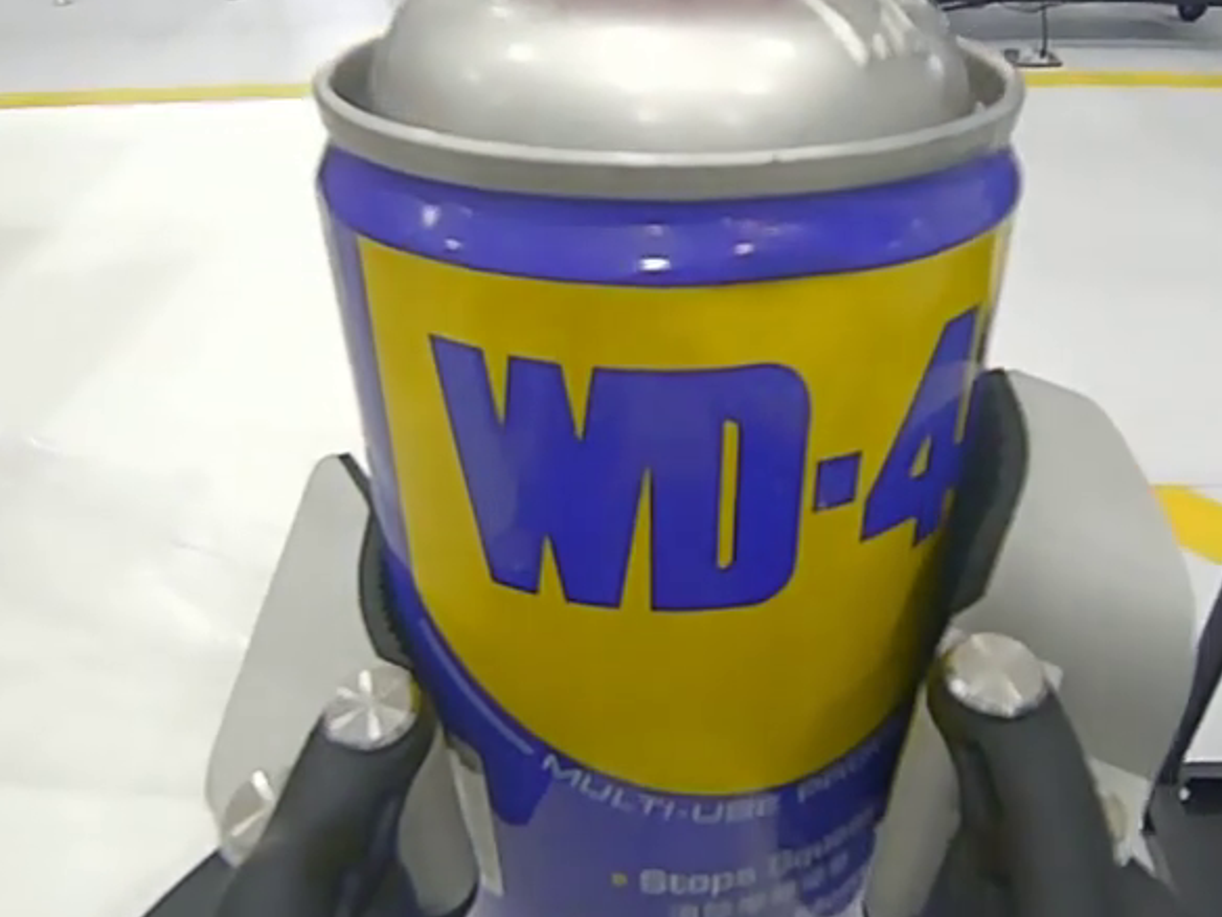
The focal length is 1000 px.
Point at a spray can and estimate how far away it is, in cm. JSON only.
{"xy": [666, 187], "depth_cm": 7.0}
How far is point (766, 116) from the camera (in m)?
0.072
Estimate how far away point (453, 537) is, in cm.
8.6
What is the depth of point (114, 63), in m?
2.533
